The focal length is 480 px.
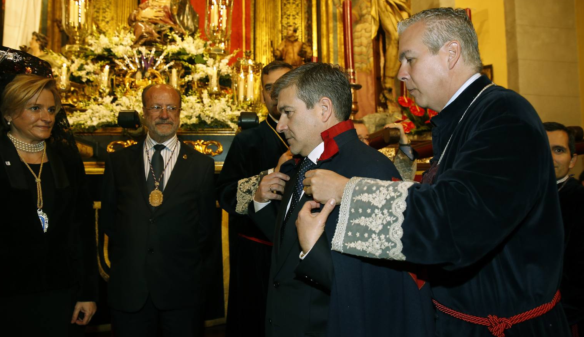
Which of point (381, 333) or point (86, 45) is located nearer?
point (381, 333)

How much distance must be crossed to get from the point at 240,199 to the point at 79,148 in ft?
6.84

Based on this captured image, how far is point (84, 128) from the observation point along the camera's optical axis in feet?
13.4

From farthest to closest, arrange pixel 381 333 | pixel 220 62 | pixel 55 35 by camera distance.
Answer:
pixel 55 35 > pixel 220 62 > pixel 381 333

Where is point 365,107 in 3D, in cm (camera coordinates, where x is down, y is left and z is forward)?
(-102, -123, 794)

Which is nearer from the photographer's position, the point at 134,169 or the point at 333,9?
the point at 134,169

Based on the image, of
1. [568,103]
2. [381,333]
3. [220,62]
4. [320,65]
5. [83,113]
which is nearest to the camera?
[381,333]

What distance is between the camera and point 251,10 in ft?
28.4

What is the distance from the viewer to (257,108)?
4.62m

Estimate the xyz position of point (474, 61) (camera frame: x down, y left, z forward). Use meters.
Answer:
(-0.34, -0.59, 1.54)

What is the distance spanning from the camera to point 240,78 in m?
4.68

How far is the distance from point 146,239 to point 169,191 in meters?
0.31

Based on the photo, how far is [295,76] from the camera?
5.88 feet

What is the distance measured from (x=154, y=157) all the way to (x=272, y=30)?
6.05 meters

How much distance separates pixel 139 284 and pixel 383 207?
183 cm

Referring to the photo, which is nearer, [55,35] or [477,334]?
[477,334]

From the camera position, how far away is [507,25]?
244 inches

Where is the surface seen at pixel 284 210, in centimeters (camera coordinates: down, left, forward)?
(16, 3, 184)

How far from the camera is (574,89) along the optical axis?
6.07 meters

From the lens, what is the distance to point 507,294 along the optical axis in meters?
1.36

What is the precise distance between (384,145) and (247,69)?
2166mm

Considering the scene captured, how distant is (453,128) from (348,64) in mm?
2957

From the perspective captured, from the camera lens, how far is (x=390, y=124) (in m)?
3.37
